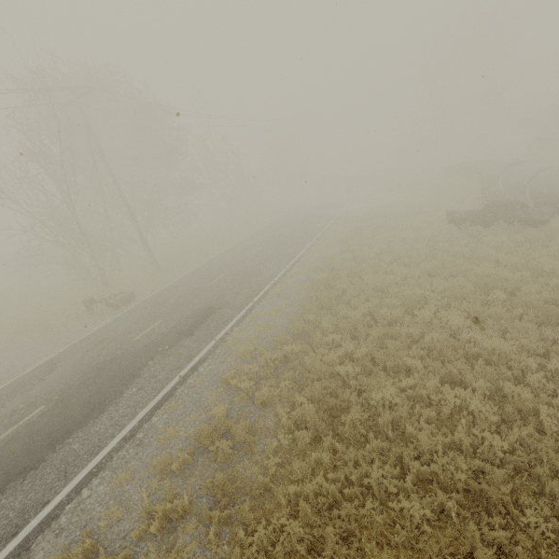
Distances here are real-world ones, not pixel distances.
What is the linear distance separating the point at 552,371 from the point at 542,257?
6.70m

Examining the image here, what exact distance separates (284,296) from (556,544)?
10.4 m

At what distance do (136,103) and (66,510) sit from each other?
1204 inches

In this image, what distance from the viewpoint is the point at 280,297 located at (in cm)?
1341

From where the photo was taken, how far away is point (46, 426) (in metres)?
8.23

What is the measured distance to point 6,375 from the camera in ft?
39.9

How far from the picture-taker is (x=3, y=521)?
5.92 meters

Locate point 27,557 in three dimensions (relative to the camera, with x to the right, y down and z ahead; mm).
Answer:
(-4582, 5059, 5348)

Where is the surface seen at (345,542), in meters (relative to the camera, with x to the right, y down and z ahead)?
(1.06, 4.23, 4.73)

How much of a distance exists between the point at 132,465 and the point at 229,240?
2176 centimetres

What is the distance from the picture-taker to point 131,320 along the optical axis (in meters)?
14.0

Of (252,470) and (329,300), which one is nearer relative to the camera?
(252,470)

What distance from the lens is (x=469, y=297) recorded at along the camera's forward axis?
987cm

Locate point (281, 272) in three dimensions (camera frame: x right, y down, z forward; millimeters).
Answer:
(97, -387, 15937)

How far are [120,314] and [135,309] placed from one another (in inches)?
31.3

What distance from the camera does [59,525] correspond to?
578cm

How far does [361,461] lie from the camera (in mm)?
5535

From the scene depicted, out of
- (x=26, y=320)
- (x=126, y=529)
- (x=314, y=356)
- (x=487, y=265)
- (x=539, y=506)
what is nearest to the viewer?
(x=539, y=506)

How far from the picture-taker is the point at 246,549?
4621 millimetres

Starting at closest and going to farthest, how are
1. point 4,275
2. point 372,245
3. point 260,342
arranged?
point 260,342 → point 372,245 → point 4,275

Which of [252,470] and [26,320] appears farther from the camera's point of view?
[26,320]

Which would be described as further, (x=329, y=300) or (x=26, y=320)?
(x=26, y=320)

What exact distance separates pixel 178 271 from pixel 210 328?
1053cm
